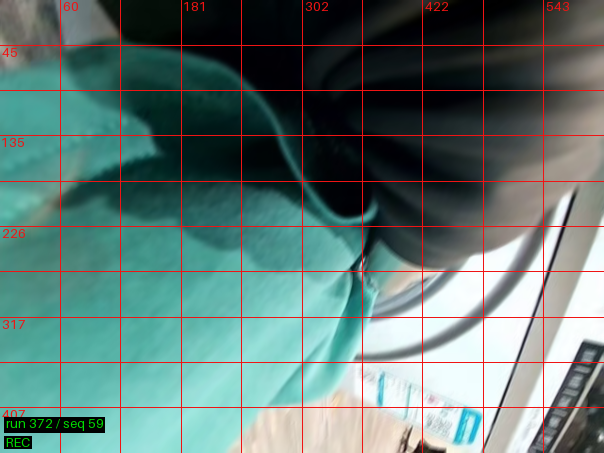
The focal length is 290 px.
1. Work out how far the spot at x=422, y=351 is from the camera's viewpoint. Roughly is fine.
Roughly 31 centimetres.
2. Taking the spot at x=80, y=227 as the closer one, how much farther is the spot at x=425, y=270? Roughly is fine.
Looks like 2 centimetres.
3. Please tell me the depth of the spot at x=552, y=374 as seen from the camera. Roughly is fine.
Close to 24 centimetres.
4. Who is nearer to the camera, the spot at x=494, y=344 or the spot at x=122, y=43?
The closer one is the spot at x=122, y=43.
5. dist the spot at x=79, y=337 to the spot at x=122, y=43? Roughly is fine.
Best guess: 6 centimetres.
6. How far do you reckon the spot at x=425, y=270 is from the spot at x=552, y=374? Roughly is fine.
Around 25 centimetres.
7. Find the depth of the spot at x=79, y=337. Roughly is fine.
Depth: 6 centimetres.
